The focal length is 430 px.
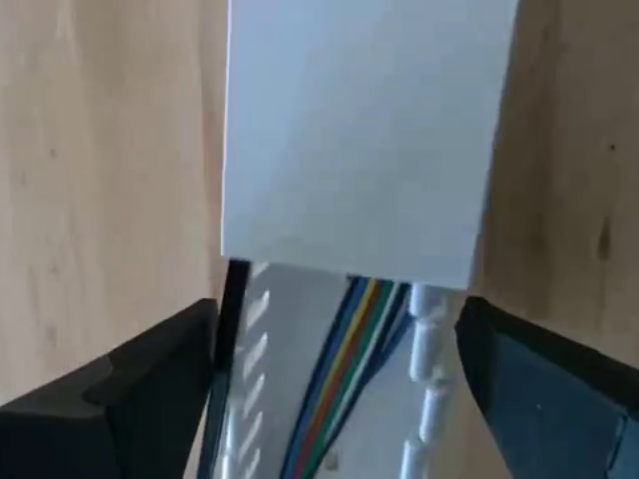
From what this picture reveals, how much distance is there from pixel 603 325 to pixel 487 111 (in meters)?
0.09

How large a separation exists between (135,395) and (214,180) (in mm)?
89

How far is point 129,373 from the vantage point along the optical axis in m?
0.07

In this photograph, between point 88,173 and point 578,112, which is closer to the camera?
point 578,112

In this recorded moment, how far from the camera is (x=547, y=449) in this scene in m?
0.07

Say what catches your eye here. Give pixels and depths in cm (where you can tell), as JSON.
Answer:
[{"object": "flat cover strip", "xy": [358, 133], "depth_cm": 8.0}, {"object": "cables", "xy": [346, 359]}]

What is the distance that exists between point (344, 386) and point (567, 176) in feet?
0.28

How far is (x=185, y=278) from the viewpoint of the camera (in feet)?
0.49

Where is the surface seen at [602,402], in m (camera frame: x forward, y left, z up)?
(0.063, -0.040, -0.023)

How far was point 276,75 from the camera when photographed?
78 mm

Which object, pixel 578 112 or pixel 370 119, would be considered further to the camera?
pixel 578 112

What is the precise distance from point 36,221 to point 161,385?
120mm

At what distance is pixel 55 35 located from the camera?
13.8 centimetres

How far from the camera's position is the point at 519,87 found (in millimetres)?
120

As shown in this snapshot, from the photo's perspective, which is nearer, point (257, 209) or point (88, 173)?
point (257, 209)

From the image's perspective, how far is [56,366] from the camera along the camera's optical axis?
168 mm

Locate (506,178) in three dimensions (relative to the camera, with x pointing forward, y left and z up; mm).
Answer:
(125, -53, 17)

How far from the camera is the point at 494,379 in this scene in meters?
0.09
